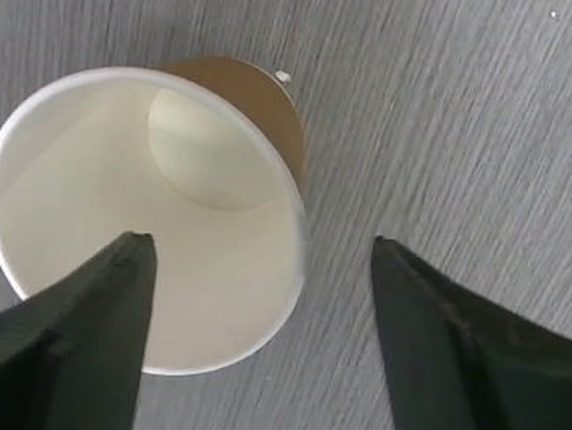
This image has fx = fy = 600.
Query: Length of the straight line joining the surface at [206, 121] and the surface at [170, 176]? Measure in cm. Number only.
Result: 3.0
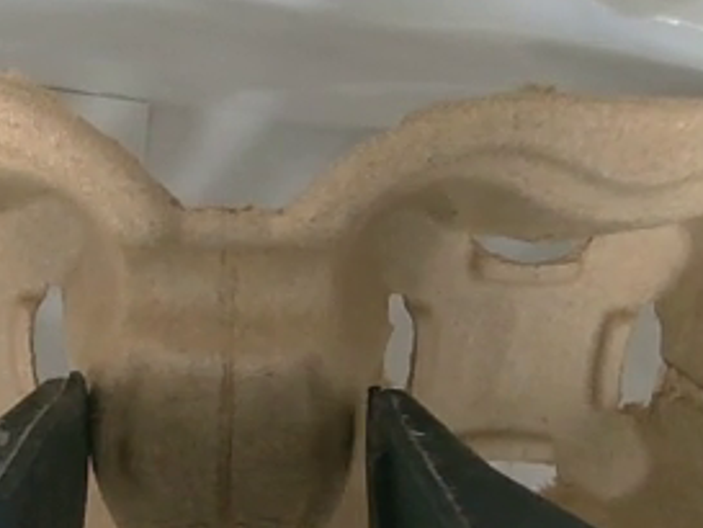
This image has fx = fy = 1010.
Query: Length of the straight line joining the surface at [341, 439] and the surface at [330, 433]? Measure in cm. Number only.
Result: 0.2
